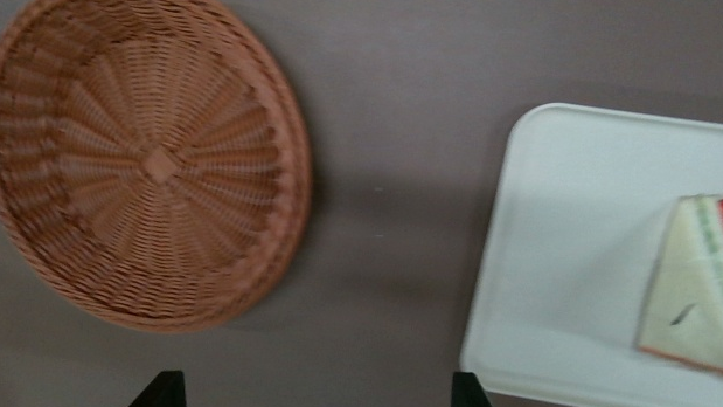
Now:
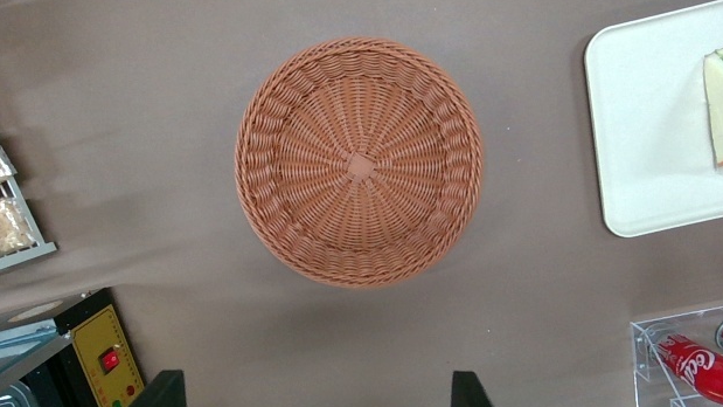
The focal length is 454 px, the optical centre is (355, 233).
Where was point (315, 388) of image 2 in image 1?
[61, 401]
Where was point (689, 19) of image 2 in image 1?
[680, 136]
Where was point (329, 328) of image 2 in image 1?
[92, 342]
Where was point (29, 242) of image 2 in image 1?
out of view
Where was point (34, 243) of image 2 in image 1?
out of view
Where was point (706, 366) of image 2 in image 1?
out of view
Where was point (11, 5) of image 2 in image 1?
out of view
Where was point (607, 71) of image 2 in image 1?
[539, 165]
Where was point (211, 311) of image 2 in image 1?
out of view
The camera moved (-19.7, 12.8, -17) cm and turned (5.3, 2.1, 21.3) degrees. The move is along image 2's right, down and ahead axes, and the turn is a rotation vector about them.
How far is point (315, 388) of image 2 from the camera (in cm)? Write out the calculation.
In image 1: (61, 401)
Lens distortion: small
Without the rotation = (61, 401) rotated by (-5.3, -2.1, -21.3) degrees = (117, 562)
Disparity in x = 117 - 315 = -198 px
Pixels from centre = 117 - 355 = -238 px
Depth = (focal length × move right - pixels from centre × move ahead) / disparity = (454 × (-19.7) - (-238) × (-17)) / (-198) = (-8943.8 - 4046) / (-198) = -12989.8 / (-198) = 65.6 cm
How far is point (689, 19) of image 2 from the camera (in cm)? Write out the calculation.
In image 1: (680, 136)
Lens distortion: small
Without the rotation = (680, 136) rotated by (-5.3, -2.1, -21.3) degrees = (601, 78)
Disparity in x = 601 - 689 = -88 px
Pixels from centre = 601 - 355 = 246 px
Depth = (focal length × move right - pixels from centre × move ahead) / disparity = (454 × (-19.7) - 246 × (-17)) / (-88) = (-8943.8 - (-4182)) / (-88) = -4761.8 / (-88) = 54.1 cm
